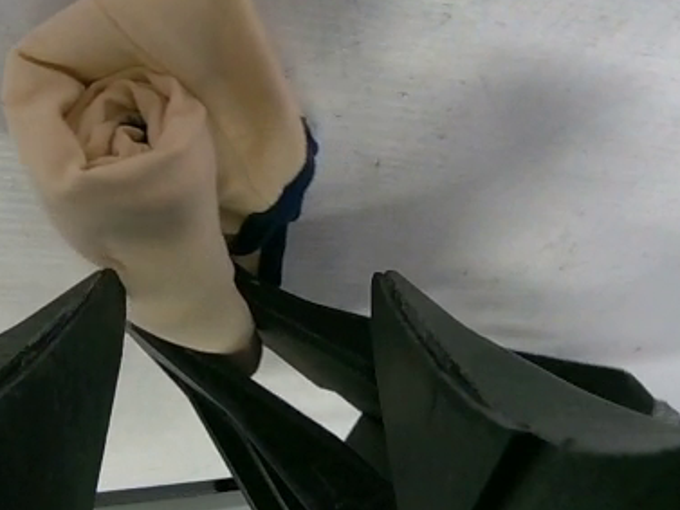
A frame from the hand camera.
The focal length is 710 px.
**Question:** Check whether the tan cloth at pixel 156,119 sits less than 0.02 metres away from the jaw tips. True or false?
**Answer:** false

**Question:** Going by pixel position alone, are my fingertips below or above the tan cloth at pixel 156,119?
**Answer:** below

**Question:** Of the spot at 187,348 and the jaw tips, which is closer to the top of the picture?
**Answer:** the jaw tips

